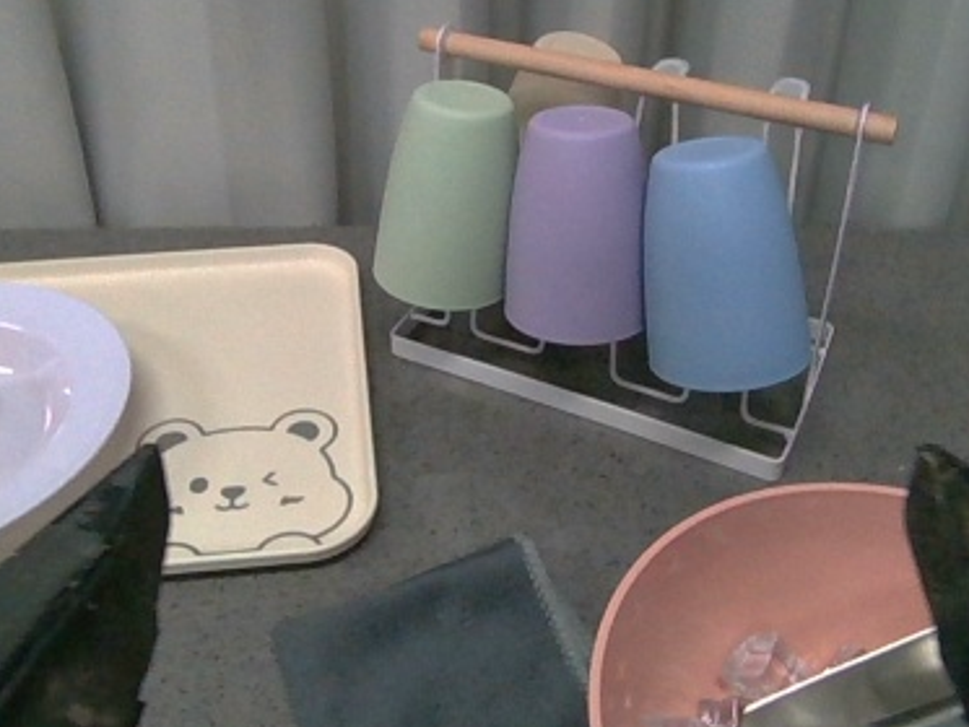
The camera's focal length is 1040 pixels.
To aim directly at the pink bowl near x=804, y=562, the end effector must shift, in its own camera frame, down.
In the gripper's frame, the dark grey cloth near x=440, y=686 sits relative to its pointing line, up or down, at 29.2 centimetres down.
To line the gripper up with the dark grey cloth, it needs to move 0.6 centimetres to the left.
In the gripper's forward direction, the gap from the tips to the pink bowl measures 19.9 centimetres.
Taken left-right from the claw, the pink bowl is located 13.1 centimetres to the right.
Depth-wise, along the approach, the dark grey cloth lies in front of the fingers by 19.1 centimetres.
